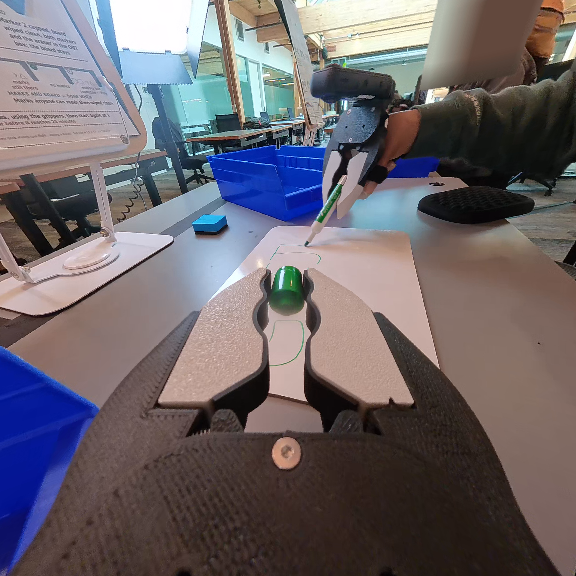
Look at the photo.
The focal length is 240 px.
Operator: How far is pixel [84, 205] from where the picture was taken? (in millimetres)
Robot: Around 1941 millimetres
Operator: Who's farther from the camera here, pixel [152, 15] or pixel [120, 472]?
Robot: Pixel [152, 15]
Operator: Give me the depth of pixel [62, 455]. (in millimetres)
Robot: Around 113 millimetres
Operator: How far does pixel [286, 252] sit from pixel [352, 315]? (in millimetres)
Robot: Around 282 millimetres
Operator: From the camera, how far is pixel [352, 315]? (in millimetres)
Robot: Around 93 millimetres
